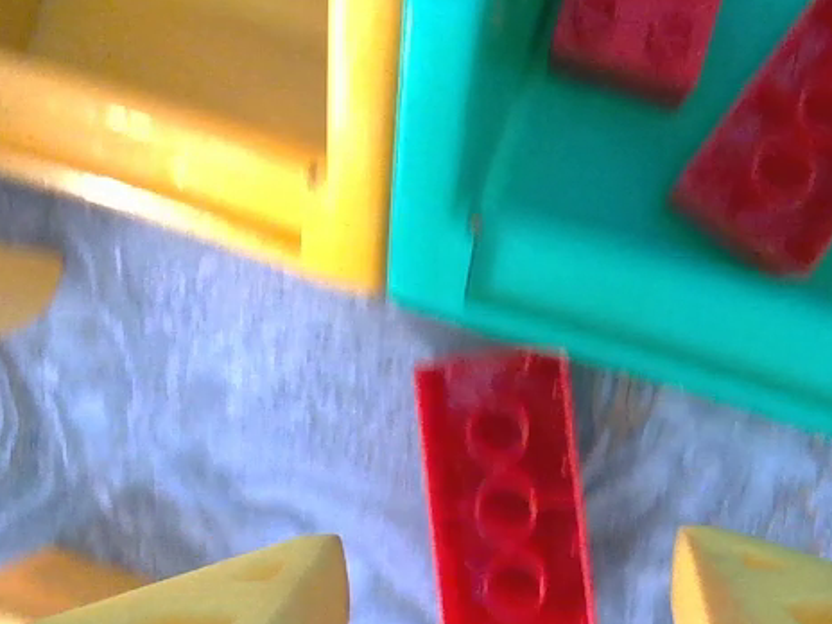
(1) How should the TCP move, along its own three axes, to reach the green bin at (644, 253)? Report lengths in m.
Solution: Right 0.023 metres / up 0.028 metres / forward 0.043 metres.
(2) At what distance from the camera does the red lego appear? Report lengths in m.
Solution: 0.147 metres.
